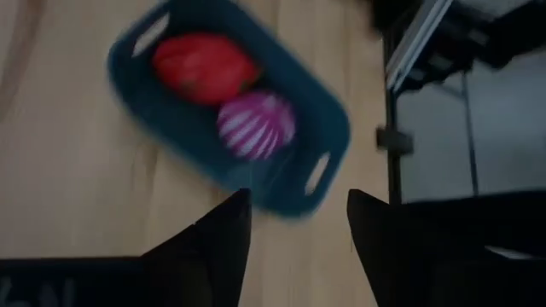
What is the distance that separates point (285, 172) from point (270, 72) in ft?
0.268

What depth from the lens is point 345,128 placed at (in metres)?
0.212

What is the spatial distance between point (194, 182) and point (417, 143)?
1.659 meters

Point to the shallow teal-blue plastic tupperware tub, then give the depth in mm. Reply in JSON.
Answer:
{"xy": [293, 184], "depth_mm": 214}

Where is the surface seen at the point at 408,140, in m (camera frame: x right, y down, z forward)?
(0.157, -0.019, 0.323)

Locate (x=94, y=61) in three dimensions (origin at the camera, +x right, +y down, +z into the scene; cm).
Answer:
(-12.6, -6.6, 19.1)

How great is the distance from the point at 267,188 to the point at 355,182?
104mm

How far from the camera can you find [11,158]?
162 mm

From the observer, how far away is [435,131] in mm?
1711

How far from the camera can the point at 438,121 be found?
5.719 feet

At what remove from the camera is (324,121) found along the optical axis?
8.87 inches

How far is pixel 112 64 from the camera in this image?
5.53 inches

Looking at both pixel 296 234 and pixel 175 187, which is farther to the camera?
pixel 296 234

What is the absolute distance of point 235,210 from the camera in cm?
8.5

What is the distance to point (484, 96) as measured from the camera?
208.4cm

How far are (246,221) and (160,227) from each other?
0.416 feet

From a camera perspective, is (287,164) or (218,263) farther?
(287,164)
